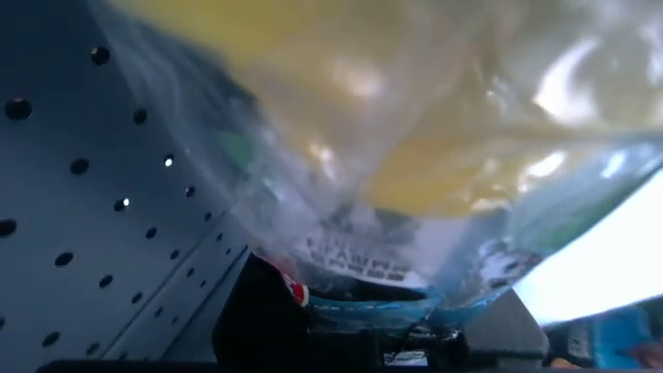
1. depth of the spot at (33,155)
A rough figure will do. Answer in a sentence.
The depth is 9 cm.
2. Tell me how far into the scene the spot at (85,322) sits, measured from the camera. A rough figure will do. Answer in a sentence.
It's roughly 13 cm from the lens.
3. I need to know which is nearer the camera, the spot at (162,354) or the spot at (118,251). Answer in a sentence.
It looks like the spot at (118,251) is nearer.
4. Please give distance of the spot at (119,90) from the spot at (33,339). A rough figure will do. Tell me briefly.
Best guess: 9 cm.
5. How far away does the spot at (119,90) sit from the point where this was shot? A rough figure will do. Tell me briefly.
About 10 cm.
